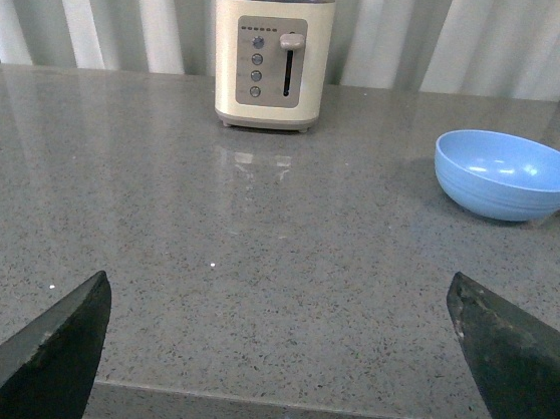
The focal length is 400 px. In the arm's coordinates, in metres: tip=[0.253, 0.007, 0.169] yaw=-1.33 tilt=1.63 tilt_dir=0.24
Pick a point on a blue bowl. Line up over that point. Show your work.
Blue bowl: at (507, 191)
Spot straight below the gripper: below the picture
Error right in the picture ~ 0.237 m
Error up in the picture ~ 0.241 m
Picture right, in the arm's axes = (cos(yaw), sin(yaw)) = (cos(-1.33), sin(-1.33)) = (0.238, -0.971)
Picture up, in the arm's axes = (-sin(yaw), cos(yaw)) = (0.971, 0.238)
Move = error right * picture right + error up * picture up = 0.237 * (0.238, -0.971) + 0.241 * (0.971, 0.238) = (0.290, -0.173) m
New position = tip + move = (0.253, 0.007) + (0.290, -0.173) = (0.543, -0.166) m
Length of the move = sqrt(0.290**2 + (-0.173)**2) = 0.338 m
Lined up already (within 0.02 m)? 0.338 >= 0.02, so no
